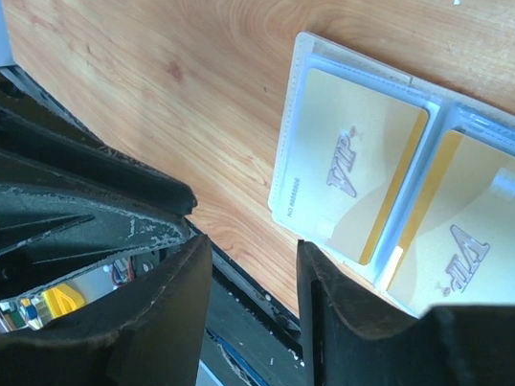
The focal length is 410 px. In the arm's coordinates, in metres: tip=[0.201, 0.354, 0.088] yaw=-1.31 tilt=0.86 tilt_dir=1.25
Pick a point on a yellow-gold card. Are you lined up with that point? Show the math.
Yellow-gold card: at (504, 221)
Spot straight below the gripper: (356, 189)
Offset right in the picture ≈ 0.063 m
Offset up in the picture ≈ 0.008 m (as if seen from straight overhead; perspective puts the point's pixel below the landing spot)
Picture right, in the arm's axes = (cos(yaw), sin(yaw)) = (cos(-1.31), sin(-1.31)) = (0.258, -0.966)
Picture up, in the arm's axes = (-sin(yaw), cos(yaw)) = (0.966, 0.258)
Move = offset right × picture right + offset up × picture up = 0.063 × (0.258, -0.966) + 0.008 × (0.966, 0.258) = (0.024, -0.059) m
New position = tip + move = (0.201, 0.354) + (0.024, -0.059) = (0.225, 0.295) m
Length of the move = √(0.024² + (-0.059)²) = 0.064 m
Lined up (within 0.02 m)? 0.064 ≥ 0.02, so no
